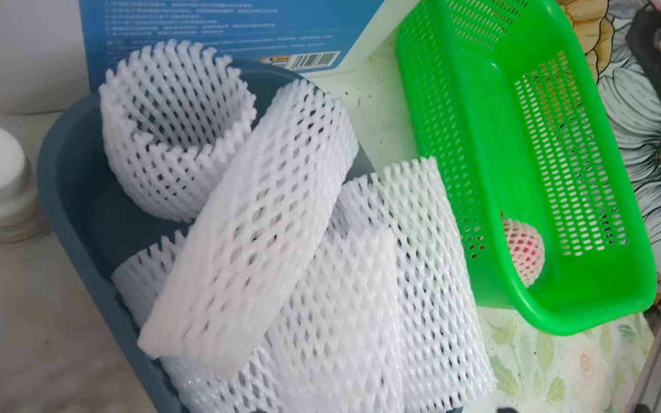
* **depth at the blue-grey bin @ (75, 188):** 7.7 in
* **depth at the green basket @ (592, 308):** 10.7 in
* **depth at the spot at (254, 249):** 6.4 in
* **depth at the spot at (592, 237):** 14.8 in
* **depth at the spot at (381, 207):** 8.1 in
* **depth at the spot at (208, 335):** 6.2 in
